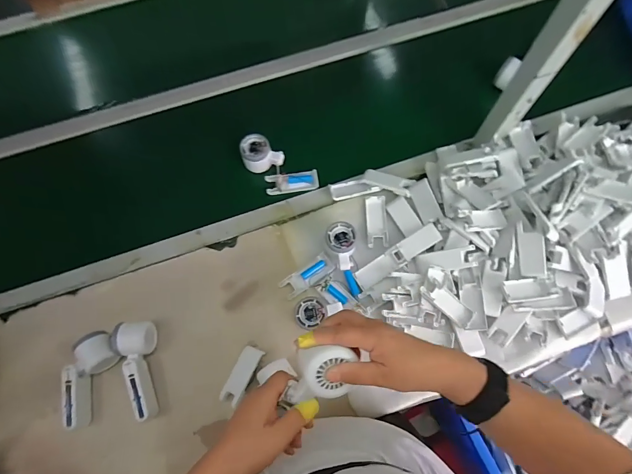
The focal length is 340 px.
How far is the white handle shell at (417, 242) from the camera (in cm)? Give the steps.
Opposite edges: (393, 258), (438, 229)
Actual size ~ 10.2 cm
Size in the image = sqrt((438 - 393)**2 + (258 - 229)**2) = 54 px
Depth = focal length * actual size / size in the image = 340 * 10.2 / 54 = 64.2 cm
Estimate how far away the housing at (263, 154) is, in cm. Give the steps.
Opposite edges: (240, 153), (284, 153)
Actual size ~ 8.9 cm
Size in the image = 284 - 240 = 44 px
Depth = focal length * actual size / size in the image = 340 * 8.9 / 44 = 68.8 cm
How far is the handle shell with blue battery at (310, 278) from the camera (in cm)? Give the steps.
Opposite edges: (280, 287), (327, 256)
Actual size ~ 10.7 cm
Size in the image = sqrt((327 - 280)**2 + (287 - 256)**2) = 56 px
Depth = focal length * actual size / size in the image = 340 * 10.7 / 56 = 65.0 cm
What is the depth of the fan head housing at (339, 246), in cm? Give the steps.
Opposite edges: (339, 222), (345, 270)
Actual size ~ 9.2 cm
Size in the image = sqrt((345 - 339)**2 + (270 - 222)**2) = 48 px
Depth = focal length * actual size / size in the image = 340 * 9.2 / 48 = 65.2 cm
